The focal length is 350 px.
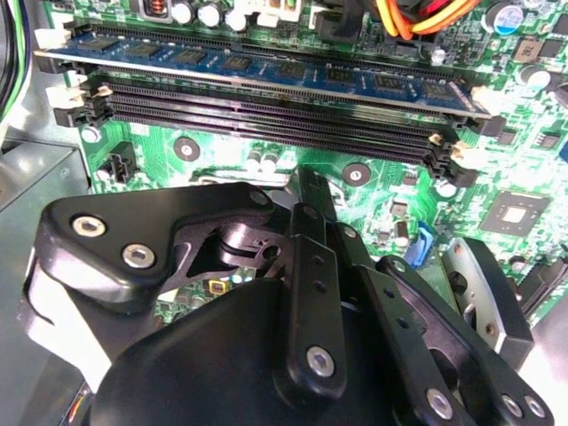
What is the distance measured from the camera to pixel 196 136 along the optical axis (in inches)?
6.00

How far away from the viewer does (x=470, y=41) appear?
116 millimetres

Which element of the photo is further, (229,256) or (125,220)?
(229,256)

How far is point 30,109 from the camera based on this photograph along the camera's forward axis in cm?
16.3

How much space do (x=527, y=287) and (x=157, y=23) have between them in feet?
0.661

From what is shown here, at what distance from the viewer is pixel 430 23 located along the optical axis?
0.280ft

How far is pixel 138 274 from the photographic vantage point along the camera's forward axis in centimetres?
6.8

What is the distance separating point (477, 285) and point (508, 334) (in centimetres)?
2.1

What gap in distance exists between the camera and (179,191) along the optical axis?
3.83 inches

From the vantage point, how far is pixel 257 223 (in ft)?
0.363

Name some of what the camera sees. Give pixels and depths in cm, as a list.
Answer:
- blue memory stick [267,67]: 11.1 cm

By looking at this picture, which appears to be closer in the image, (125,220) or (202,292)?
(125,220)

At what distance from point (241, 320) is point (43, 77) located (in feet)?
0.489

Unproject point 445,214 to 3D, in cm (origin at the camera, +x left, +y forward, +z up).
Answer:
(-7.4, 16.0, -0.2)

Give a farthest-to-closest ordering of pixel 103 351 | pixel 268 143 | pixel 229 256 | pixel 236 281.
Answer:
pixel 236 281 > pixel 268 143 > pixel 229 256 > pixel 103 351

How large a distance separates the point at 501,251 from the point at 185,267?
149mm

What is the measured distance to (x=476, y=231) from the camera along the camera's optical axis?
163 mm

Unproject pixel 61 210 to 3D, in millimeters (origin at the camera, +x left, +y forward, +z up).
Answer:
(46, 72, 0)
